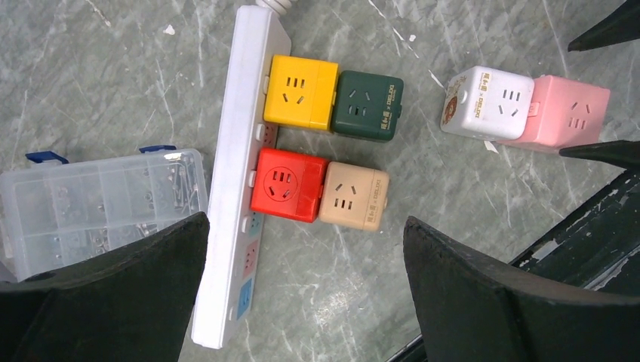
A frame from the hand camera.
Would a 3 centimeters gap between the fingers be too small for the yellow cube located at (303, 78)?
A) Yes
B) No

A) Yes

Given a 2.6 centimeters finger opening, is the dark green cube located at (367, 108) narrow enough?
A) No
B) Yes

A) No

Versus the white plug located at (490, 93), is the dark green cube located at (367, 108) further right or further left in the image?
A) right
B) left

B) left

Given that the yellow cube located at (303, 78) won't move, must the white plug go left or right to reach it?
A) right
B) left

B) left

